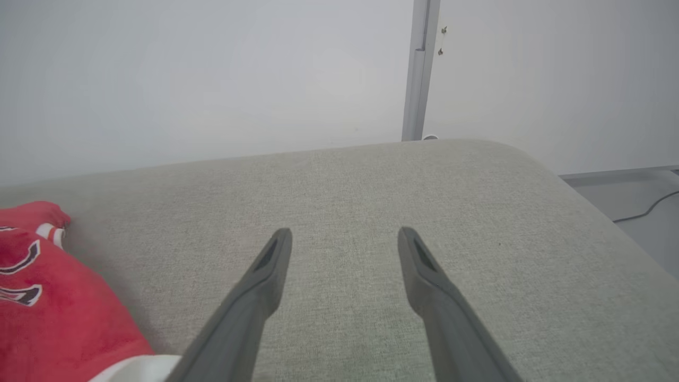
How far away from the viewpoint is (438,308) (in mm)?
72

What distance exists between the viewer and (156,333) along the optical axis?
17.5 centimetres

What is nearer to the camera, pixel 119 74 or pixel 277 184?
pixel 277 184

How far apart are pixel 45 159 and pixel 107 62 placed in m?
0.26

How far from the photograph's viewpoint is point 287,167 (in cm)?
35.0

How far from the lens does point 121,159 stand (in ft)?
1.69

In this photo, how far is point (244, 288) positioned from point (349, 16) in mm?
476

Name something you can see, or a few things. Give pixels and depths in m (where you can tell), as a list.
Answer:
- cable (630, 218)
- vertical metal post (418, 68): 0.534 m

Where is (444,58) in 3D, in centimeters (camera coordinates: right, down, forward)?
(21.9, -27.1, 53.0)

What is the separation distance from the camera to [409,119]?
600 millimetres

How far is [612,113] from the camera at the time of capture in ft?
2.15

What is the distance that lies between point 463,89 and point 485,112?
8.8 cm

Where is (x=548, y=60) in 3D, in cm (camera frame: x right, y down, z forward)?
(46.4, -28.7, 55.6)

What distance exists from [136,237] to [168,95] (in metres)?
0.32

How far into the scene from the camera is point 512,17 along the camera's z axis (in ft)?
1.63

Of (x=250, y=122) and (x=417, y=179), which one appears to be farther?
(x=250, y=122)

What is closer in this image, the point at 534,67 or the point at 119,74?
the point at 119,74

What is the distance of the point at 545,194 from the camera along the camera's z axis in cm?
28.8
